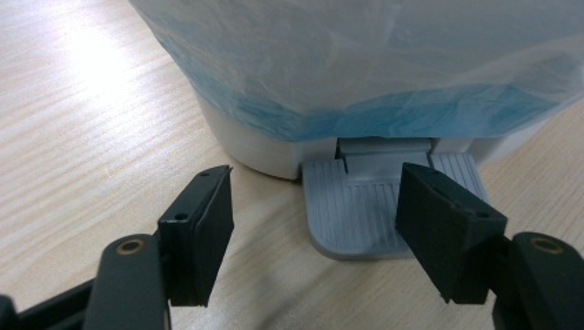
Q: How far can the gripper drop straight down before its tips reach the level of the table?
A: 0.018 meters
